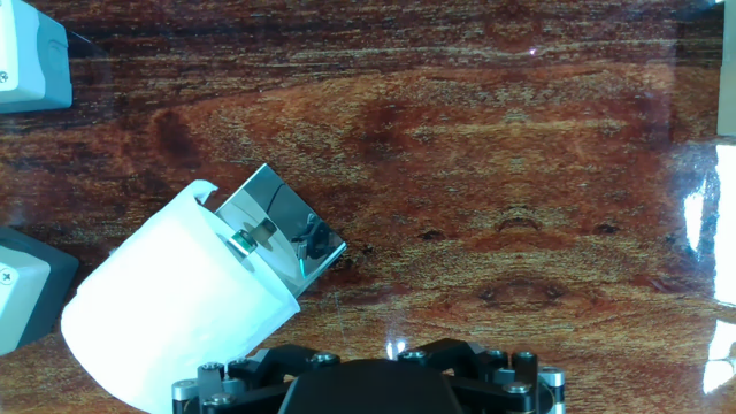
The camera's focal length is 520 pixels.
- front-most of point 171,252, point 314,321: point 171,252
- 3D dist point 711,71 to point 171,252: 45.7 centimetres
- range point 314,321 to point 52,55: 29.8 centimetres
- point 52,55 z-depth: 40.9 centimetres
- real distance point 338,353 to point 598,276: 23.3 centimetres
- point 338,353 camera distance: 44.6 centimetres
